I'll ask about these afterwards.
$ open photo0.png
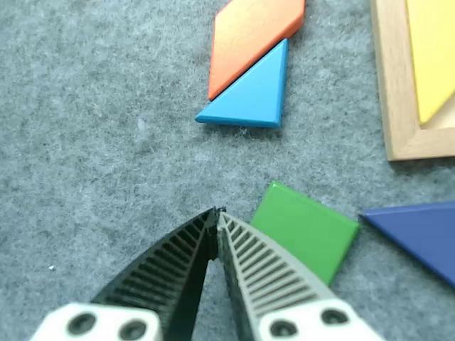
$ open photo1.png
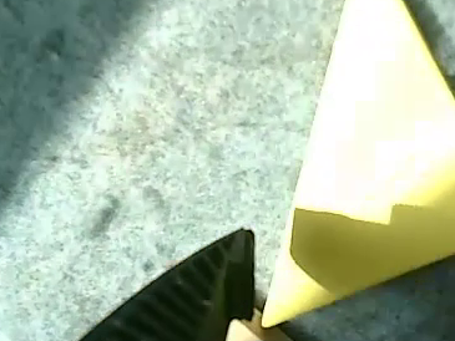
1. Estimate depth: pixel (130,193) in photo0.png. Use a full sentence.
Relative to the camera, pixel (130,193) in photo0.png sits at a depth of 14.1 centimetres.
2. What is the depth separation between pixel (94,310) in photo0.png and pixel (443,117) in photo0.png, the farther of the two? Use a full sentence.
Subtracting the depth of pixel (94,310) in photo0.png from that of pixel (443,117) in photo0.png gives 4.1 centimetres.
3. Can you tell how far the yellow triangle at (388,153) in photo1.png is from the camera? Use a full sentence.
The yellow triangle at (388,153) in photo1.png lies at roughly 12.5 centimetres from the camera.
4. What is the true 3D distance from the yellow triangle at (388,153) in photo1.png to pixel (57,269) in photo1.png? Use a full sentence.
The straight-line distance between the yellow triangle at (388,153) in photo1.png and pixel (57,269) in photo1.png is 10.1 centimetres.
